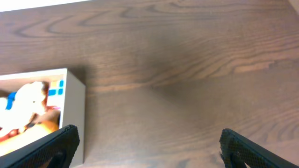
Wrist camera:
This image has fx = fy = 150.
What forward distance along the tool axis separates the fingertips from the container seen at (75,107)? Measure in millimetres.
200mm

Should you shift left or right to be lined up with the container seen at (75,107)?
Left

